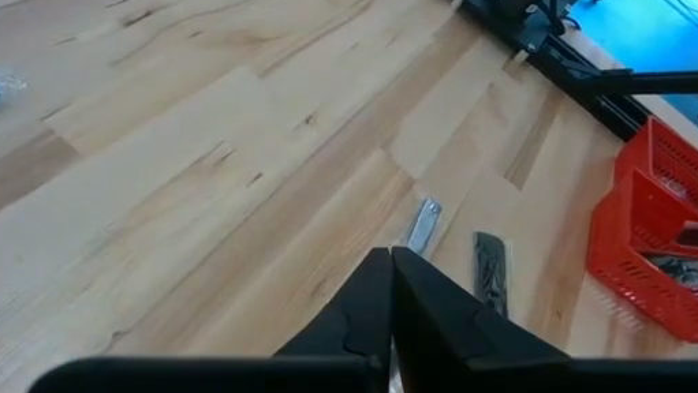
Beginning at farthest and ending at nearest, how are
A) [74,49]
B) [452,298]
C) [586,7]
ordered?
[586,7] → [74,49] → [452,298]

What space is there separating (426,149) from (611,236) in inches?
7.19

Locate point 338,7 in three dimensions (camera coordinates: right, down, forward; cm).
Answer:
(-1.1, -20.1, 46.5)

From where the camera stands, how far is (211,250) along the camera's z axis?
28.3 centimetres

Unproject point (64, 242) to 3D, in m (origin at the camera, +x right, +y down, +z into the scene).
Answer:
(-0.161, 0.026, 0.253)

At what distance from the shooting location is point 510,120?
483mm

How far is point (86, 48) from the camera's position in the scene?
32.1 centimetres

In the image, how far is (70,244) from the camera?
25.3 cm

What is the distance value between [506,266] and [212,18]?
33.2 cm

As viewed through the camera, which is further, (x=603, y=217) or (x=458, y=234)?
(x=603, y=217)

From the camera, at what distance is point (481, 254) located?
370 millimetres

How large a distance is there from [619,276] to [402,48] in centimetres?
30.7

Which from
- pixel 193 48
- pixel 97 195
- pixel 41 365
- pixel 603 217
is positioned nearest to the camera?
pixel 41 365

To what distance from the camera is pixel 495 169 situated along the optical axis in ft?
1.42

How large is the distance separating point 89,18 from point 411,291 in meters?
0.36

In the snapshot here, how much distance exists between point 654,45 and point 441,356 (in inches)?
140.03

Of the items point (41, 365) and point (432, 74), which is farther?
point (432, 74)

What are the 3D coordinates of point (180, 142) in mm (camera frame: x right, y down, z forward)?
(-119, -38, 314)

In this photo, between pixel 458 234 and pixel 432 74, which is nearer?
pixel 458 234

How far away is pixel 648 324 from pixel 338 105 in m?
0.35

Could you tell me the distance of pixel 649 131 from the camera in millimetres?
481

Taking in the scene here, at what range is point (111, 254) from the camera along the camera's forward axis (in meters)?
0.26

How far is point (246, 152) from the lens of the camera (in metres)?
0.33
